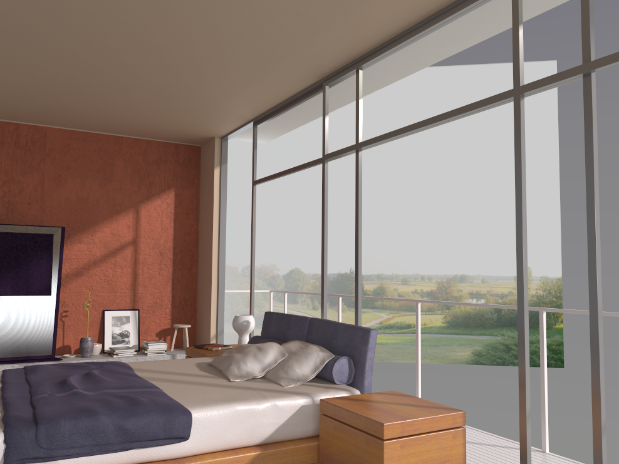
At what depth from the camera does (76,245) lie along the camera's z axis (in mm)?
7128

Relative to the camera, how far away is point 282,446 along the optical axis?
3.22 meters

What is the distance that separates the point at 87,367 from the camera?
160 inches

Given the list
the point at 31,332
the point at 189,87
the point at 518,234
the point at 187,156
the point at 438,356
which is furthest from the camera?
the point at 438,356

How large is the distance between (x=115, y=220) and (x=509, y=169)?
63.6 ft

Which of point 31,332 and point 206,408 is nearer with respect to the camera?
point 206,408

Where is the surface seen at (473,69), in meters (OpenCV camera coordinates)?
(7.02, -6.95, 23.80)

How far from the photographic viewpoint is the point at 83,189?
7.21 m

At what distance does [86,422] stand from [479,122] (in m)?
23.1

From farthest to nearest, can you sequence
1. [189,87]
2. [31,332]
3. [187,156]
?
[187,156]
[31,332]
[189,87]

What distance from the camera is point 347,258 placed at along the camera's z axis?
79.0 feet

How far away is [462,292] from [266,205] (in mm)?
9229

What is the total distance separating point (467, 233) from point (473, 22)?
789 inches

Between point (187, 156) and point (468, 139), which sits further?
point (468, 139)

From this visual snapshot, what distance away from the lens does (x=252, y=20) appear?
4.08 meters

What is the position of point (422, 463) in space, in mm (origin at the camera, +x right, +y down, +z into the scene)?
(586, 1201, 2875)

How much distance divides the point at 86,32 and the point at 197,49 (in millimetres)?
852

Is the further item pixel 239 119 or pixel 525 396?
pixel 239 119

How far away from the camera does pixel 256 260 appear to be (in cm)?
2476

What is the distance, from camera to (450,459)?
9.74 feet

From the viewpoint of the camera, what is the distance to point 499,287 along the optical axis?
902 inches

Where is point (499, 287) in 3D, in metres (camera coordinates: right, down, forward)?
(7.85, 2.28, 22.92)

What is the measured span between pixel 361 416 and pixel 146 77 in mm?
3842
